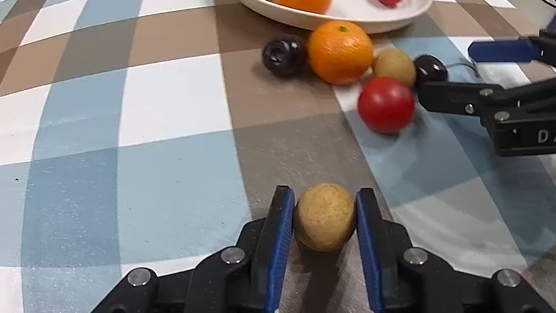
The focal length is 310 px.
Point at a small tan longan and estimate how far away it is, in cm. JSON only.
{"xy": [325, 216], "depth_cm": 10.8}
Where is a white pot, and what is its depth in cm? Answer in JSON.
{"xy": [533, 0], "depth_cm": 93.4}
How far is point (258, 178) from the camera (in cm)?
14.7
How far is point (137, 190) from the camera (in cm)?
12.9
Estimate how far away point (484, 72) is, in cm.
23.9
